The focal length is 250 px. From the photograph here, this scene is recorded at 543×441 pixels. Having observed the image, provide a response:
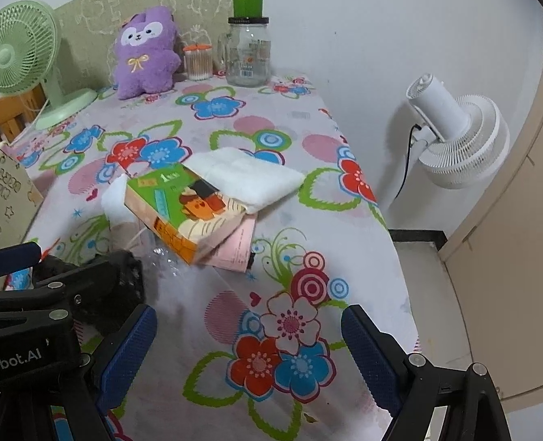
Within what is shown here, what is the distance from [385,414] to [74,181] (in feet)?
1.256

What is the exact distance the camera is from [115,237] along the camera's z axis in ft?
0.558

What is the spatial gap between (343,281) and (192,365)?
0.121 m

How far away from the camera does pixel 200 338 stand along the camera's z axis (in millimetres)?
143

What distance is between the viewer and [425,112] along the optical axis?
1.482ft

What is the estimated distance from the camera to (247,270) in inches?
7.03

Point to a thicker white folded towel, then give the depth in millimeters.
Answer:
[251, 177], 194 millimeters

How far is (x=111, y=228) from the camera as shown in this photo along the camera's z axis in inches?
6.97

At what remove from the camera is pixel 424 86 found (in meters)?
0.413

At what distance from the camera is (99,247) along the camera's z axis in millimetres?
179

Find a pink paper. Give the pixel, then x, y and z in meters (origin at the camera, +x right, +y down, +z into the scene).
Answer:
(240, 246), at (-0.023, 0.019, 0.183)

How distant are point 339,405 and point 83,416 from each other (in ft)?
0.462

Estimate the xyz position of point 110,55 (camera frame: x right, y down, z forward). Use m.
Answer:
(-0.377, -0.420, 0.420)

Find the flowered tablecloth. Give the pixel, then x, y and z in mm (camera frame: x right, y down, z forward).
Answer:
(210,408), at (-34, 111, 114)

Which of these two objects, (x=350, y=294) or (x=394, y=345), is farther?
(x=350, y=294)

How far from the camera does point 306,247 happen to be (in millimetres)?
196

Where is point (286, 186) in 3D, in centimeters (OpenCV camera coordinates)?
(1.2, -2.8, 20.3)

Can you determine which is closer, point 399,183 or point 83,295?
point 83,295

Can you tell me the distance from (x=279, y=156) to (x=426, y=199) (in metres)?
0.921

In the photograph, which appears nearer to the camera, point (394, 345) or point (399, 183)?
point (394, 345)
